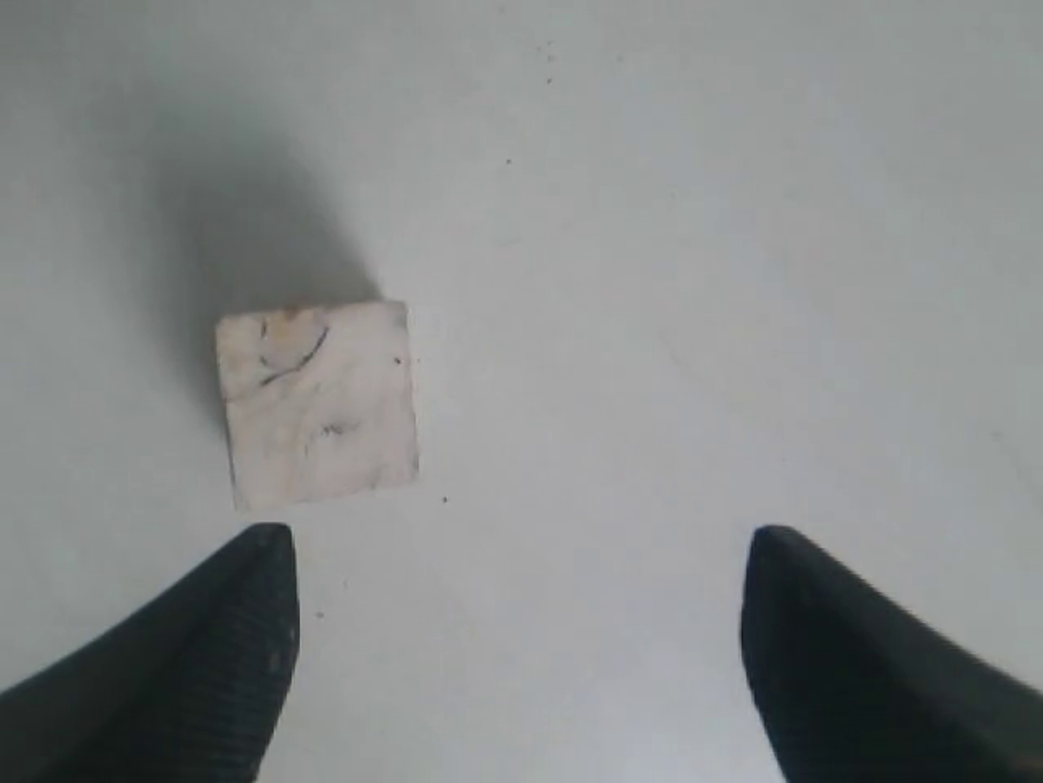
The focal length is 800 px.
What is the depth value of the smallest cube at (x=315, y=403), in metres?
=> About 0.169 m from the camera.
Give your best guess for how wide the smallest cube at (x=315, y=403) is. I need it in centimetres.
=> About 3.8 cm, judging by the image.
